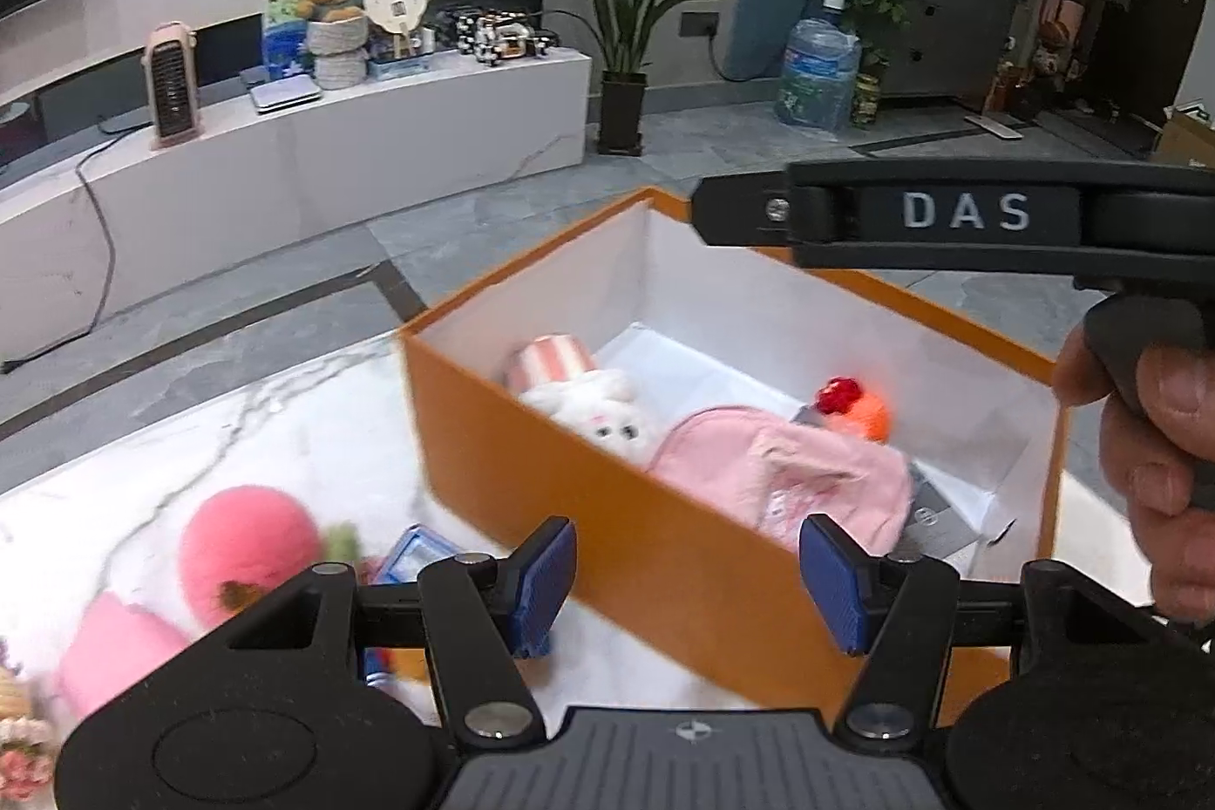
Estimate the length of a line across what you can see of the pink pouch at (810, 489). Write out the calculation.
Actual size ≈ 12.4 cm
Endpoints: (658, 447), (905, 516)
Size in the image = √((905 − 658)² + (516 − 447)²) = 256 px
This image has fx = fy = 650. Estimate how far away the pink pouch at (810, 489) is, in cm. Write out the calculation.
Depth = focal length × actual size / size in the image = 650 × 12.4 / 256 = 31.5 cm
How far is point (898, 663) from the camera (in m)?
0.07
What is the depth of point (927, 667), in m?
0.07
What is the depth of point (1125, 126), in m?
4.22
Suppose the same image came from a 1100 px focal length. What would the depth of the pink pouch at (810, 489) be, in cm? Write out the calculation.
Depth = focal length × actual size / size in the image = 1100 × 12.4 / 256 = 53.3 cm
